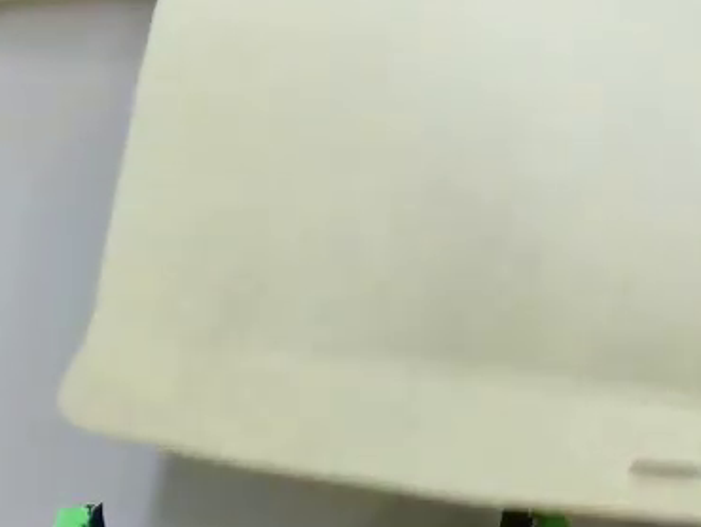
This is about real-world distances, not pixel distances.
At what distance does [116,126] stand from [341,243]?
160mm

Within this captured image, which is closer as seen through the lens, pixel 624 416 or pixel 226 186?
pixel 624 416

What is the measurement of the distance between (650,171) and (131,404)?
11.1 centimetres

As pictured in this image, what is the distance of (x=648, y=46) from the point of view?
0.481 feet

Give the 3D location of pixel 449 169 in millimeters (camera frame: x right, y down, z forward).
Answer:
(20, -19, 135)

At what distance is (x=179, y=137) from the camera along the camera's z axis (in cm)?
13.9

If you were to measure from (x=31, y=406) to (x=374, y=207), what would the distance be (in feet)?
0.454

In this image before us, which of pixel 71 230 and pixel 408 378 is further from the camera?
pixel 71 230

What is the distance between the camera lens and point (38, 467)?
0.625 feet

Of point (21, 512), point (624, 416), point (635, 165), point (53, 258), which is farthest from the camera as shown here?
point (53, 258)

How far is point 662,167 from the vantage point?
132 mm

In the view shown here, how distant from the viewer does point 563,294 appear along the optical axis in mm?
122

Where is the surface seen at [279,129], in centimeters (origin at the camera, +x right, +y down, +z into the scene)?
(-1.4, -2.8, 14.0)

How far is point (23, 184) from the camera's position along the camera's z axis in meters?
0.242

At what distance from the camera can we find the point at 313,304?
12.4 cm

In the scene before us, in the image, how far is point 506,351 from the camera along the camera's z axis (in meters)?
0.118

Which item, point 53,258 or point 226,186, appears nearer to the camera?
point 226,186

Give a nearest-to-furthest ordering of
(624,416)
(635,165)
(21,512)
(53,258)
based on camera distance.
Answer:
1. (624,416)
2. (635,165)
3. (21,512)
4. (53,258)

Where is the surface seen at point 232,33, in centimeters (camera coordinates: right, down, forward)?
(-2.6, -5.4, 15.1)

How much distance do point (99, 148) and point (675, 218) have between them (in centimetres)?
20.3

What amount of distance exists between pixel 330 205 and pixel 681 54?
9.2 centimetres

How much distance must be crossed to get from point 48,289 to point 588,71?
0.182 meters

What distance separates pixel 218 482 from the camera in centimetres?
18.8
